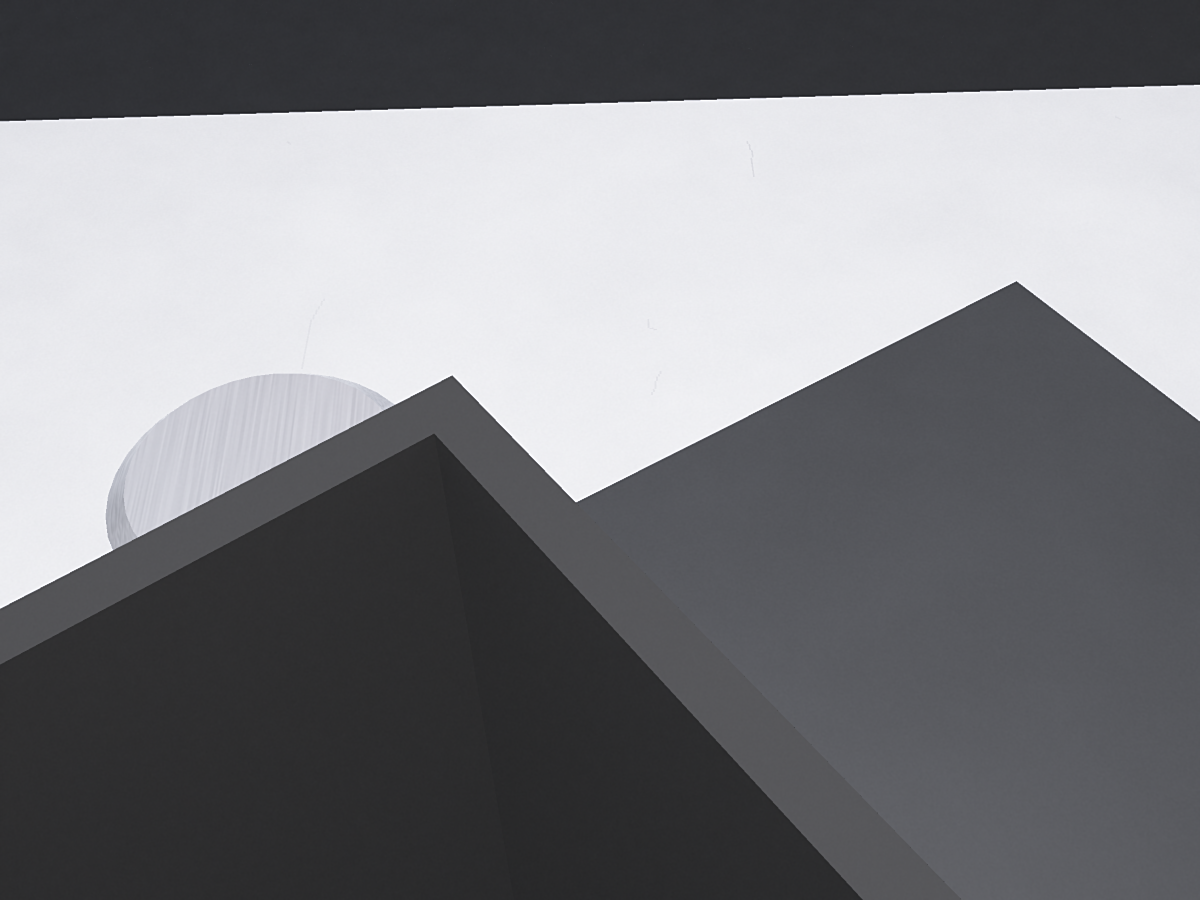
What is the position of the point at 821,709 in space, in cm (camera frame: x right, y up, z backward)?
(4.8, -5.6, -30.2)

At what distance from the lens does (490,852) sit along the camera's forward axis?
0.268 m

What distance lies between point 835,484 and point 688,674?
0.195 m

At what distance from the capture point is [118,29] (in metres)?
2.198

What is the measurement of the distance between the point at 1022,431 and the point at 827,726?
104 mm

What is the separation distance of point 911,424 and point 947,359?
0.027 metres

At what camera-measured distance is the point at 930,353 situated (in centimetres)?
37.5

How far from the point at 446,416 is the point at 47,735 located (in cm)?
6.4

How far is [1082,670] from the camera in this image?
1.006 feet

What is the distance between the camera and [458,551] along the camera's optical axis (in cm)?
20.0

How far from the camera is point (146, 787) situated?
190 millimetres

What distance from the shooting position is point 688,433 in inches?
16.27

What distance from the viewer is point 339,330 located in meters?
0.448

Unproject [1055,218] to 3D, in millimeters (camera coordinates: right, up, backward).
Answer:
(156, 79, -476)

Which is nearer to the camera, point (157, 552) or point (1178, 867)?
point (157, 552)

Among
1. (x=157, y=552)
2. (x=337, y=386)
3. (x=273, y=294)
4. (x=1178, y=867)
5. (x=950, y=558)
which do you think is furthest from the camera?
(x=273, y=294)

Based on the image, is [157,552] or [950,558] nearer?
[157,552]

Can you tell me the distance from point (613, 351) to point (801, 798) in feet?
0.985

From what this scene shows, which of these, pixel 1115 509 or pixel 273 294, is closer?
pixel 1115 509

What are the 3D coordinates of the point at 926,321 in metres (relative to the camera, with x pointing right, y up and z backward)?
(0.104, 0.041, -0.443)

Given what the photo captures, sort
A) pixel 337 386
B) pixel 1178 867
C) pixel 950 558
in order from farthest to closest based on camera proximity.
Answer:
pixel 950 558
pixel 1178 867
pixel 337 386

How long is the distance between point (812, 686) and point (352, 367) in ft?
0.645

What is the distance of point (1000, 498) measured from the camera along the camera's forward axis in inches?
13.39
